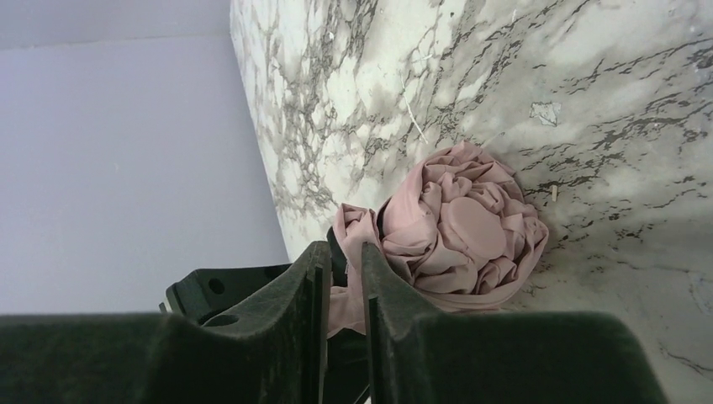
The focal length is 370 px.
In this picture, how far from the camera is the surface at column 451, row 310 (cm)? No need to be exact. approx. 12cm
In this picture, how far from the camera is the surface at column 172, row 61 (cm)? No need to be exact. approx. 73cm
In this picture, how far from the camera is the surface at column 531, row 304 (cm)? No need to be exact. approx. 15cm
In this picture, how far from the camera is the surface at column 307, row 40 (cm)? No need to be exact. approx. 32cm
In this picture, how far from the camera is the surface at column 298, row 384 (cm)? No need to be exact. approx. 7cm
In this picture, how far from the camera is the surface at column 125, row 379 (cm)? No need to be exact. approx. 3cm
